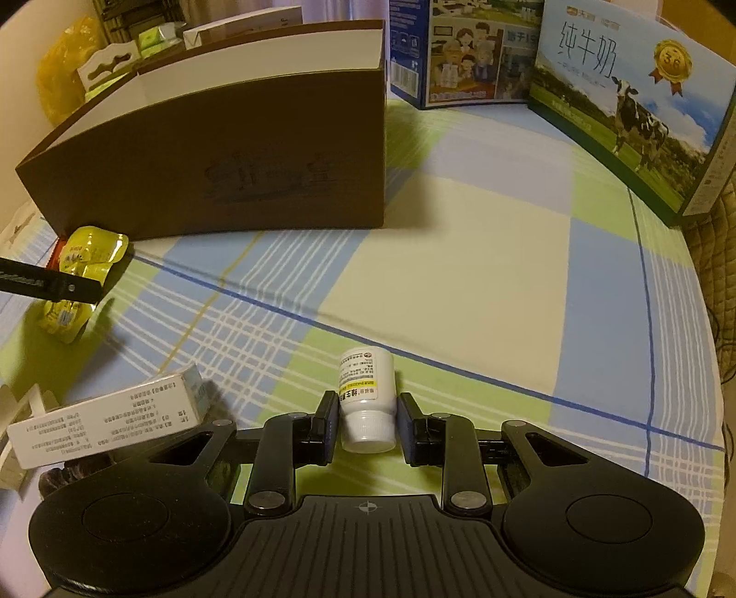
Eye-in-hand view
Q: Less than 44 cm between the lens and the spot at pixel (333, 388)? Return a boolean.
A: true
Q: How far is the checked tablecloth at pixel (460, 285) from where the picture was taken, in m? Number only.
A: 0.214
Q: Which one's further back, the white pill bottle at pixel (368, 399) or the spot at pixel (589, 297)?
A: spot at pixel (589, 297)
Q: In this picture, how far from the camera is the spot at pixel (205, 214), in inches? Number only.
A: 9.2
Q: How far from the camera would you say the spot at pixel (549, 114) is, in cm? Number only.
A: 35.6
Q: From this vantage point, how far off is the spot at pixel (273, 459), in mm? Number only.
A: 73
